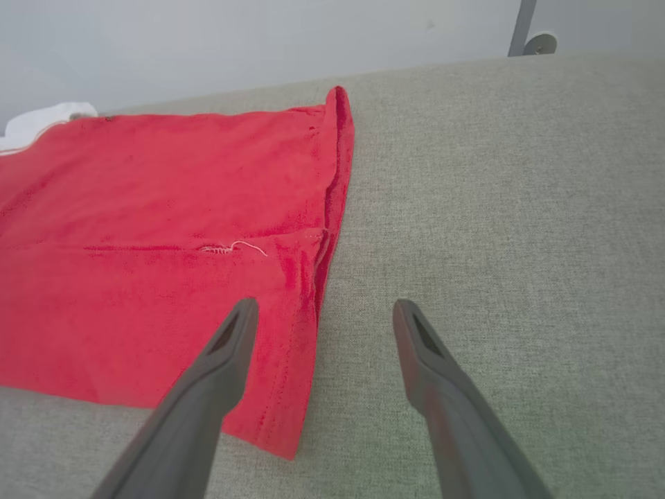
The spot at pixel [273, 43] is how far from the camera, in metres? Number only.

0.450

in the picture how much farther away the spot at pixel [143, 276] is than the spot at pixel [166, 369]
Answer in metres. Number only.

0.028

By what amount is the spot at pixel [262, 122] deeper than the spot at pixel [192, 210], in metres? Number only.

0.037

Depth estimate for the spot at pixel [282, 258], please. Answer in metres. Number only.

0.199

